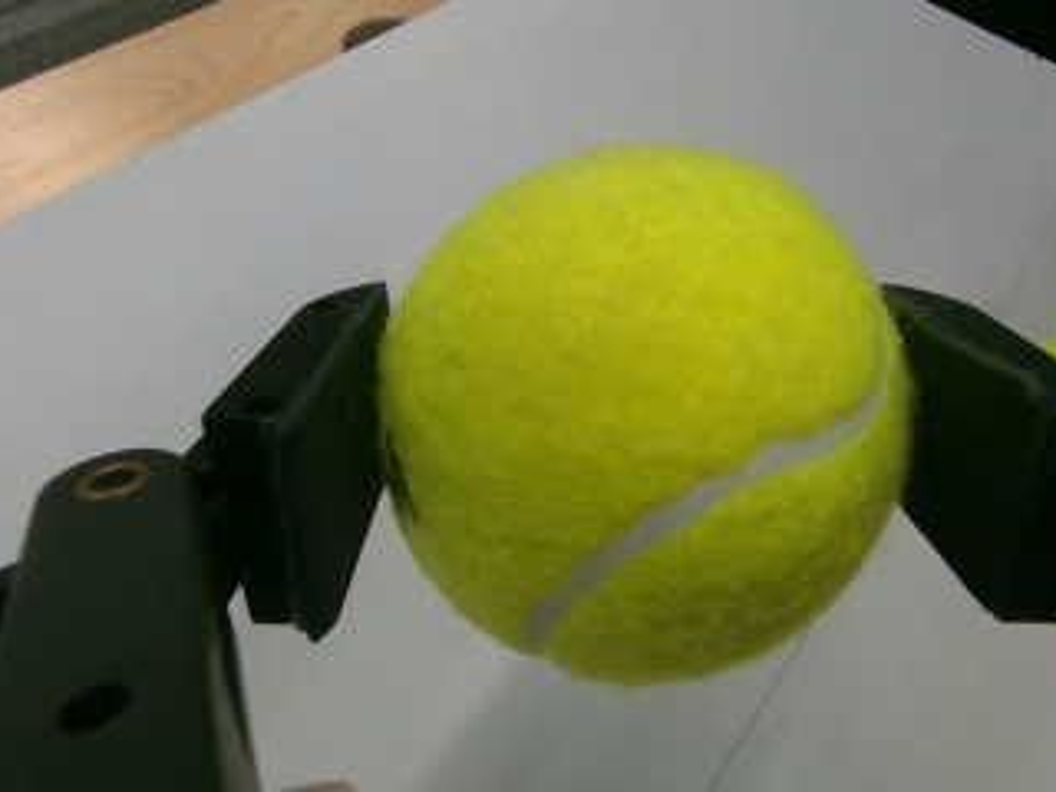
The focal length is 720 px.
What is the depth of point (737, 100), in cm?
35.0
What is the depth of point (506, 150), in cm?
30.7
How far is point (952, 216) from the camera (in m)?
0.325
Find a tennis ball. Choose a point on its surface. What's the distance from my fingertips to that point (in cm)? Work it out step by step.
Where the fingertips would meet: at (615, 365), depth ≈ 10.8 cm
Tennis ball: at (645, 387), depth ≈ 5.7 cm
Ahead = object depth − fingertip depth = 5.7 − 10.8 = -5.1 cm
Right of the fingertips ≈ 0.0 cm
Down from the fingertips ≈ 0.4 cm
Straight-line distance = √(ahead² + right² + down²) = √((-5.1)² + 0.0² + 0.4²) = 5.1 cm
